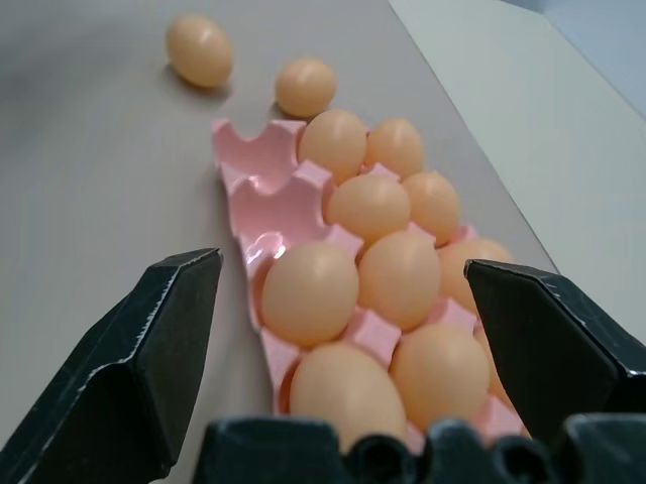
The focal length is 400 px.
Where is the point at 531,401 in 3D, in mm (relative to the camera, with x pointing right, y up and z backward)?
(40, -30, -74)

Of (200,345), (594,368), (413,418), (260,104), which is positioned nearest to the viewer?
(594,368)

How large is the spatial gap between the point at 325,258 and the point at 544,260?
0.22 metres

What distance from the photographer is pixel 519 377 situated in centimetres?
7.8

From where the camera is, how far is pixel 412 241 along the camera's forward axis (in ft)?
0.60

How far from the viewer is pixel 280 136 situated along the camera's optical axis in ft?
0.77

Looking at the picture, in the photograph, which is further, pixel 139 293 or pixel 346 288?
pixel 346 288

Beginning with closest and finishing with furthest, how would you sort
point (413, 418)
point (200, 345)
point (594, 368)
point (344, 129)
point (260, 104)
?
point (594, 368)
point (200, 345)
point (413, 418)
point (344, 129)
point (260, 104)

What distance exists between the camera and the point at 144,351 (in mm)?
59

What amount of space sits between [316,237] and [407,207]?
5.1 centimetres

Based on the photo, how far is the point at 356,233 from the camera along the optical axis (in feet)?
0.65

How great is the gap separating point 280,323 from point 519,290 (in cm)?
9.9

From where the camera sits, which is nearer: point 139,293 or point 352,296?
point 139,293

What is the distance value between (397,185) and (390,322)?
7.1 cm

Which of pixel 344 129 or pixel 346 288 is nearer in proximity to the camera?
pixel 346 288

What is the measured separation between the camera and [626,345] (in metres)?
0.06

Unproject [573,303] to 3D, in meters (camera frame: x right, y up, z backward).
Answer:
(0.044, -0.011, -0.068)

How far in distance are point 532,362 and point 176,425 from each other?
6.5cm

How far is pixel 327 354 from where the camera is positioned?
0.15 m

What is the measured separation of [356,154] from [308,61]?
0.09m

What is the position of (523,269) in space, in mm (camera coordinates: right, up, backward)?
(44, -6, -84)

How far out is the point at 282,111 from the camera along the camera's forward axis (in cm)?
29.2

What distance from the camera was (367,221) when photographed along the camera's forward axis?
0.20m
